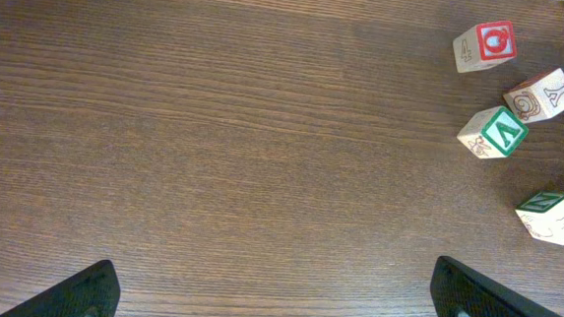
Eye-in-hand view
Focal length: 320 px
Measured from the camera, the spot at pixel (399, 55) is twenty-eight centimetres away.
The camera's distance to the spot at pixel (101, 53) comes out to twenty-seven centimetres.
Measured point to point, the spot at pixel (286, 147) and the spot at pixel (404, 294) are sixteen centimetres apart.
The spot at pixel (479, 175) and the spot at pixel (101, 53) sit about thirty-four centimetres from each other.
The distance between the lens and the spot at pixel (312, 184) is twenty-seven centimetres.
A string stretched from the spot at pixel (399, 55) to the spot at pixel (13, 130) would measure thirty-three centimetres.
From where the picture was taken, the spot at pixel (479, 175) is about twenty-eight centimetres away.
